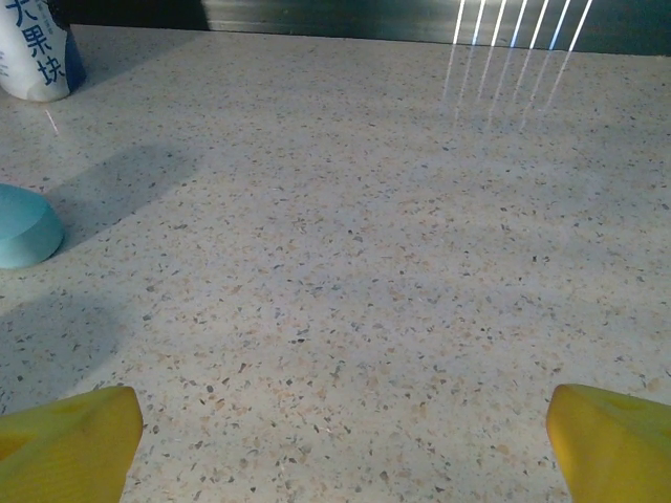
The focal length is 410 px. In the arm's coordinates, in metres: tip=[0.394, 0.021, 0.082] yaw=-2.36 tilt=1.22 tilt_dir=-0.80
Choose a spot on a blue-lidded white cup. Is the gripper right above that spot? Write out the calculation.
Blue-lidded white cup: at (31, 47)
Going straight down, the gripper lands at: (339, 491)
Error right in the picture ≈ -0.224 m
Error up in the picture ≈ 0.277 m
Picture right, in the arm's axes = (cos(yaw), sin(yaw)) = (cos(-2.36), sin(-2.36)) = (-0.710, -0.704)
Picture up, in the arm's axes = (-sin(yaw), cos(yaw)) = (0.704, -0.710)
Move = error right · picture right + error up · picture up = -0.224 · (-0.710, -0.704) + 0.277 · (0.704, -0.710) = (0.354, -0.039) m
Goal = tip + move = (0.394, 0.021) + (0.354, -0.039) = (0.748, -0.018) m
Distance to move = √(0.354² + (-0.039)²) = 0.356 m
Lined up (within 0.02 m)? 0.356 ≥ 0.02, so no
